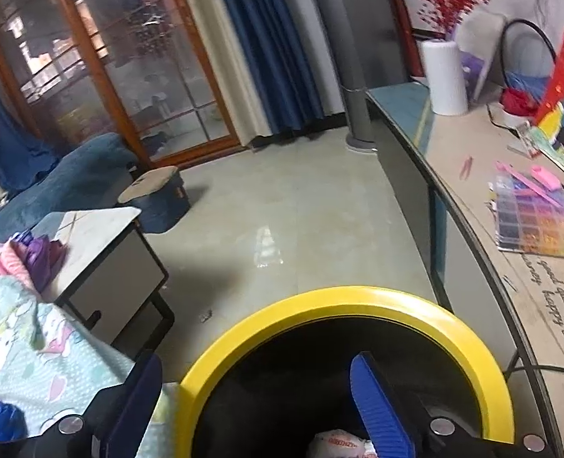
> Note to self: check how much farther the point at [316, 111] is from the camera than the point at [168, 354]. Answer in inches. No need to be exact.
My estimate is 39 inches.
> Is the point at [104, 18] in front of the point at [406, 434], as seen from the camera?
Nope.
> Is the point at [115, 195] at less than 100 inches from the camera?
Yep.
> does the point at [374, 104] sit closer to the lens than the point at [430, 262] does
Nope.
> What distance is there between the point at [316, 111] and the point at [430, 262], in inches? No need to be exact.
~58 inches
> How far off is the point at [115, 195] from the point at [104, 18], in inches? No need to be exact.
That's roughly 53 inches.
